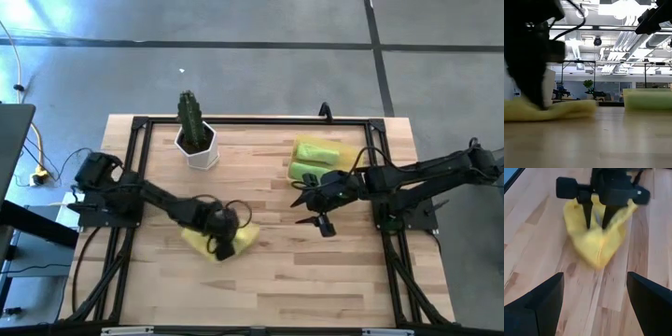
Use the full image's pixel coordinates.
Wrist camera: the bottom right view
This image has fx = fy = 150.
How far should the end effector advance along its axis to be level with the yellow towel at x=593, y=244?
188 mm.

